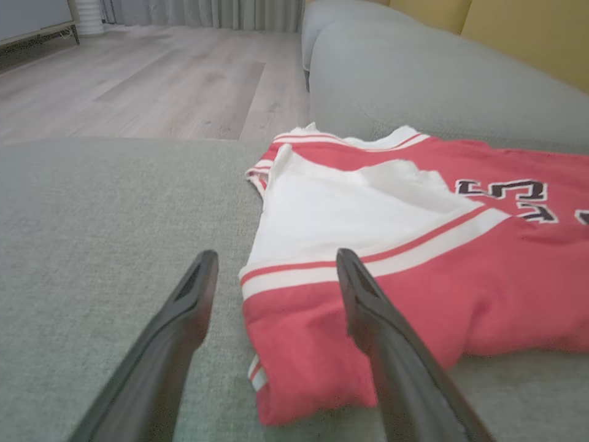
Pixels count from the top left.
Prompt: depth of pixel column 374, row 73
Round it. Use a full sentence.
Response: The range from the camera to pixel column 374, row 73 is 61 centimeters.

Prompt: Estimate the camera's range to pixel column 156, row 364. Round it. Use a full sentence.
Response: The photo places pixel column 156, row 364 at a depth of 6 centimeters.

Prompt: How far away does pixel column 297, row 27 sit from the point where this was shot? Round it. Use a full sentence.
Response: As far as I can tell, pixel column 297, row 27 is 303 centimeters from the camera.

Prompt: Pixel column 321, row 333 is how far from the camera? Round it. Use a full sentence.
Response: Along the camera's viewing axis, pixel column 321, row 333 is 11 centimeters out.

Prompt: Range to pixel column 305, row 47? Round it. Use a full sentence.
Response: Pixel column 305, row 47 lies at roughly 160 centimeters from the camera.

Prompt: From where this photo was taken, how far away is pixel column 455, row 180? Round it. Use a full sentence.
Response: In this image, the depth of pixel column 455, row 180 is roughly 23 centimeters.

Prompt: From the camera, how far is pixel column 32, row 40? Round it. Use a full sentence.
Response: In this image, the depth of pixel column 32, row 40 is roughly 203 centimeters.

